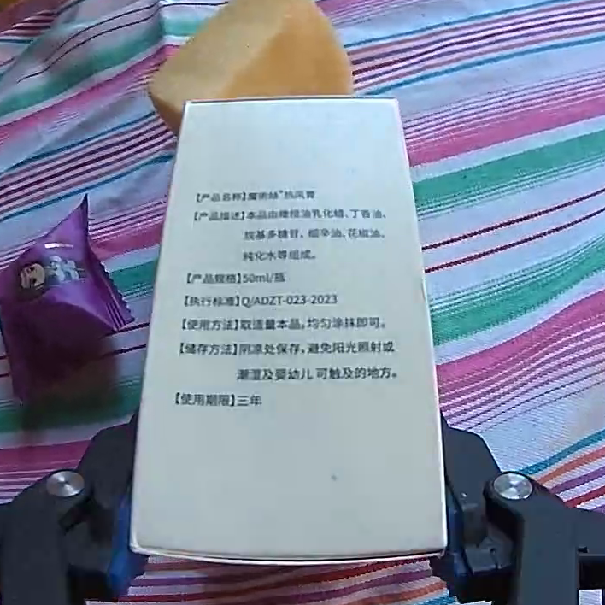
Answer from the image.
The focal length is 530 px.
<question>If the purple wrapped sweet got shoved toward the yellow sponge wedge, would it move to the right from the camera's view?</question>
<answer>yes</answer>
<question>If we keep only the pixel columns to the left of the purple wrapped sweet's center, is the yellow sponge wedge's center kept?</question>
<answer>no</answer>
